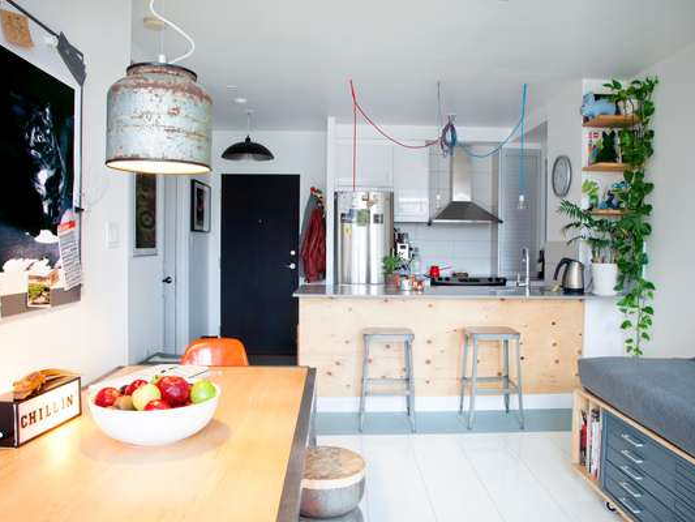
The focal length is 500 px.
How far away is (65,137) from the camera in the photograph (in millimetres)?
1749

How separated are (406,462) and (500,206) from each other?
3.75 meters

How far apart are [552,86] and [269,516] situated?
439cm

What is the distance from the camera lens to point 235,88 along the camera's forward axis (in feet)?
14.5

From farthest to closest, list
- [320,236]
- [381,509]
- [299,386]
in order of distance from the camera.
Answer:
[320,236], [381,509], [299,386]

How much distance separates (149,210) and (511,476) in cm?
361

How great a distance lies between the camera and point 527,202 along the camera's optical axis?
5.98 m

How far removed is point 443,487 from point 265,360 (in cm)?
339

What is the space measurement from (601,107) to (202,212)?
422cm

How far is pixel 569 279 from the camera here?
4000mm

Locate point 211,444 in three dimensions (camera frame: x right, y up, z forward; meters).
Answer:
(-0.36, -0.49, 1.33)

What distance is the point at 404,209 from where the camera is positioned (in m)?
5.83

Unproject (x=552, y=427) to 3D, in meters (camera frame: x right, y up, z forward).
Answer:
(1.48, -1.20, 3.62)

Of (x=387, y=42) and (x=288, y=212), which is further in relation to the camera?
(x=288, y=212)

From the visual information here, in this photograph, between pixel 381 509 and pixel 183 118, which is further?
pixel 381 509

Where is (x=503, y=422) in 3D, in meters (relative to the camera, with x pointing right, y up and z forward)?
(1.17, -1.20, 3.72)

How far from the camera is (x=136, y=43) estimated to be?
3.49 metres

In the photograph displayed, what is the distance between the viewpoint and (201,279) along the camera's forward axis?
5.97 m

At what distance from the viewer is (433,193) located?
232 inches

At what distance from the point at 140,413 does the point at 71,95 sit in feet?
4.01

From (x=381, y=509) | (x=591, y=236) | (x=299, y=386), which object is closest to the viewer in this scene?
(x=299, y=386)

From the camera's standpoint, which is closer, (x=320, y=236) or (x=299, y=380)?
(x=299, y=380)

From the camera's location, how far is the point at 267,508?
1.02 metres
